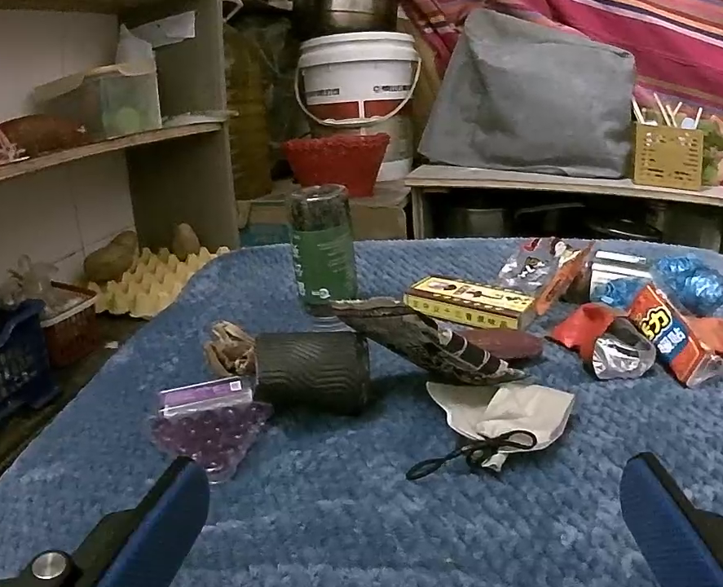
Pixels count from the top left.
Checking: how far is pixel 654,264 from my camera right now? 417 millimetres
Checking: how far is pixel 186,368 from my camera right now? 420 millimetres
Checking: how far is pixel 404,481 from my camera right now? 274 millimetres
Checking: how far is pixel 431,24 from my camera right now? 1274 millimetres
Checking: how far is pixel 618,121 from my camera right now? 932 millimetres
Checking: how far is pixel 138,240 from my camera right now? 1076 millimetres
